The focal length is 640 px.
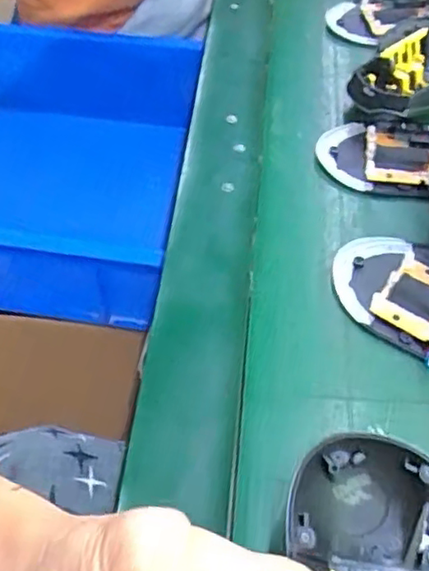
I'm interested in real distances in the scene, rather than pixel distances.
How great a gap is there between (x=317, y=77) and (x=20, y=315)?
0.466 m

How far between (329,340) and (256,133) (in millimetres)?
167

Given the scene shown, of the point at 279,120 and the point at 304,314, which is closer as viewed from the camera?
the point at 304,314

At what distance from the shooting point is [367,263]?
361mm

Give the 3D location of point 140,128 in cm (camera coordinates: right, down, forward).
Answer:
(-10.9, -23.2, 93.3)

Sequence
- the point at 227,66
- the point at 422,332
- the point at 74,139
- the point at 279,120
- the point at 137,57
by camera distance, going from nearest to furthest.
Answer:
the point at 422,332 < the point at 279,120 < the point at 227,66 < the point at 137,57 < the point at 74,139

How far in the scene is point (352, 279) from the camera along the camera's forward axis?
13.92 inches

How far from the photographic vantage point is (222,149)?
0.428 meters

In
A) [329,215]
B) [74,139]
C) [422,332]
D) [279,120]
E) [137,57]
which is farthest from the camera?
[74,139]

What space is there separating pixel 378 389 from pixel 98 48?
73.2cm

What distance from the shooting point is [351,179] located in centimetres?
40.4

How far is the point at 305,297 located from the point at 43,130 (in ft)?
2.392

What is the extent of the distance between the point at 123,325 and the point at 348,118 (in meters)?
0.405

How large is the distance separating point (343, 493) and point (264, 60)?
1.118 feet

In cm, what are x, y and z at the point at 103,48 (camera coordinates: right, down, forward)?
(-15.6, -33.4, 88.4)

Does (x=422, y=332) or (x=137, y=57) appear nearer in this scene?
(x=422, y=332)

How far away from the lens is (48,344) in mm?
769

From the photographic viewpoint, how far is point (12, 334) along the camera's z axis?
2.529 ft

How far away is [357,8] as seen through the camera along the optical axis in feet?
1.678

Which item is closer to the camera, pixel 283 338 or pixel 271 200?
pixel 283 338

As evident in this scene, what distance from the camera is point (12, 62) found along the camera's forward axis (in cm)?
93.9

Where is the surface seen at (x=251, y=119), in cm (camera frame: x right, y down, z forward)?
(2.6, -11.6, 44.0)

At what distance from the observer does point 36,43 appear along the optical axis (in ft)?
3.002
